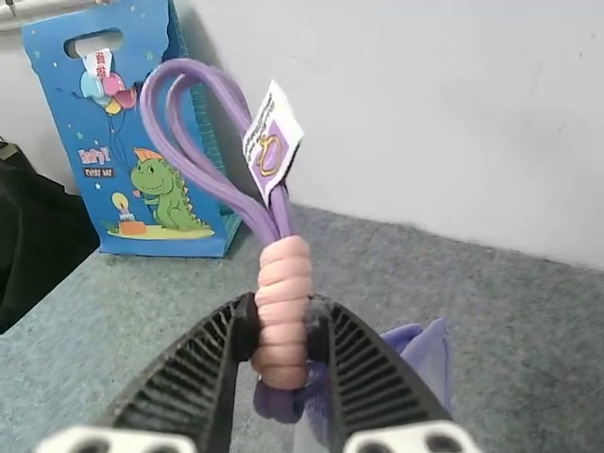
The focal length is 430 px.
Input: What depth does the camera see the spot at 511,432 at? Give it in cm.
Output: 27.7 centimetres
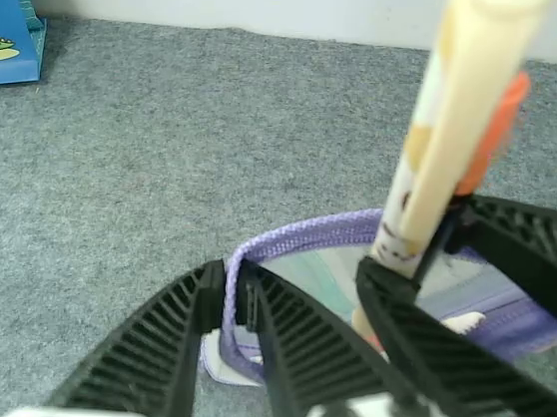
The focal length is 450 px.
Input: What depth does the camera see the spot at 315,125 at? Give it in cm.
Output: 42.2 centimetres
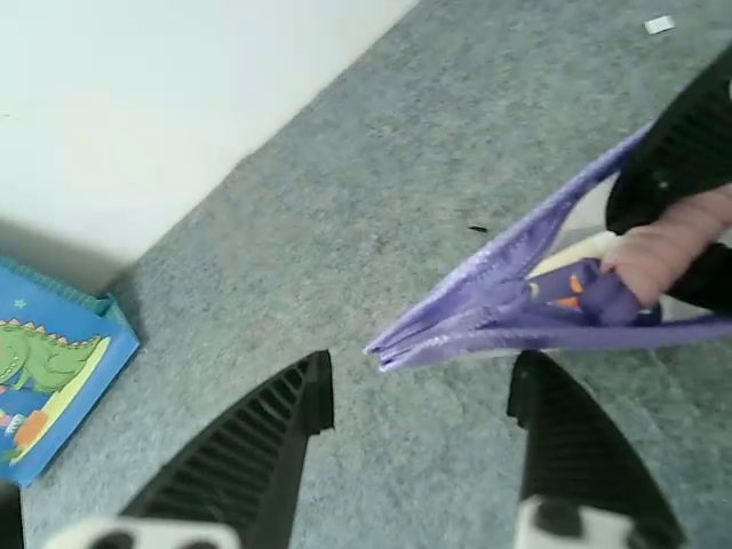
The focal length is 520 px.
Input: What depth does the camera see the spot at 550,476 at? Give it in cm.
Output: 8.6 centimetres
